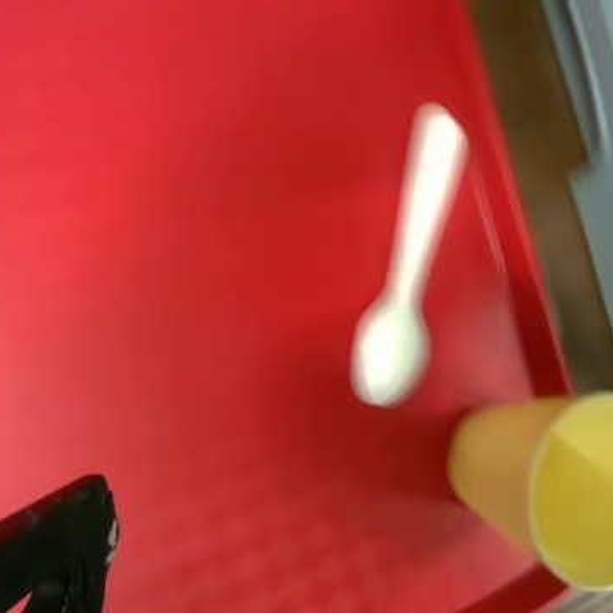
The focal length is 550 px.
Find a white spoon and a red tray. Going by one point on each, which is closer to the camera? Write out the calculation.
White spoon: at (392, 334), depth: about 27.8 cm
Red tray: at (126, 159), depth: about 24.4 cm
Compare the depths: 24.4 < 27.8
Closer: red tray
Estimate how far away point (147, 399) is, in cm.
23.8
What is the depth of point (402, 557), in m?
0.273
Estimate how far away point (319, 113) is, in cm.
27.9
